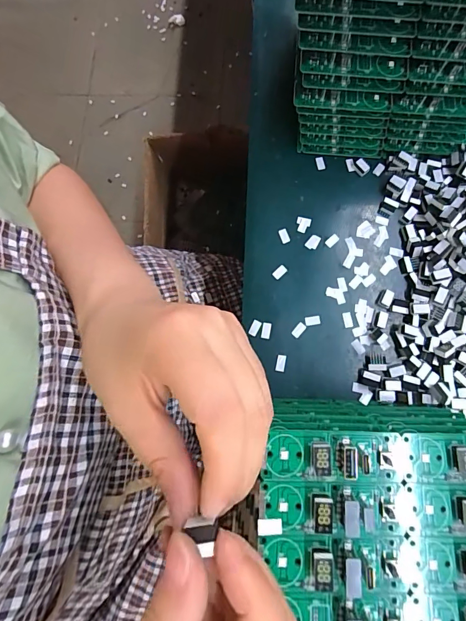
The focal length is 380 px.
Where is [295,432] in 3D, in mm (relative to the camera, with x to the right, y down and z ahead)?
(34, 56, 205)

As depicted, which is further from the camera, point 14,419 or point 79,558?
point 79,558

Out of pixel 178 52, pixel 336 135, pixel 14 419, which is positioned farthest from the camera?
pixel 178 52

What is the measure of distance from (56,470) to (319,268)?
20.2cm

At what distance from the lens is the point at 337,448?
20.1cm

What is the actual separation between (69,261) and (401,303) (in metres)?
0.233

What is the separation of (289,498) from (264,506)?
0.041 feet

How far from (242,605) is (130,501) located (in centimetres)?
23.3

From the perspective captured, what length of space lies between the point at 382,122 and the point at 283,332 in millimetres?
176

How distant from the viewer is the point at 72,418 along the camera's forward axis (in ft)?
0.744

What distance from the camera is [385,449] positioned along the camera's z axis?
0.654 feet

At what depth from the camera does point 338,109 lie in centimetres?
23.8

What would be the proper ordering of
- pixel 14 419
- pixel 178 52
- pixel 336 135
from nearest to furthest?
pixel 14 419 < pixel 336 135 < pixel 178 52

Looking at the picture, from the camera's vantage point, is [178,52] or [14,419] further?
[178,52]

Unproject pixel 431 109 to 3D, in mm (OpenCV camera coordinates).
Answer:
(139, -140, 225)

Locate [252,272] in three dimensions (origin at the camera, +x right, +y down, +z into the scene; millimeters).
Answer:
(18, -34, 303)

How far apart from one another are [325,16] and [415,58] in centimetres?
6.5

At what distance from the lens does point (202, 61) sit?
102.0 centimetres

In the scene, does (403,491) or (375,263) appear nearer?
(403,491)

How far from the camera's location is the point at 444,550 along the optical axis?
0.642 ft

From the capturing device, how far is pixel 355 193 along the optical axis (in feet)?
0.970

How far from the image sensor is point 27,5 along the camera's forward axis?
3.535 ft

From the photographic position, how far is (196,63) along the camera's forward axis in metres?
1.028
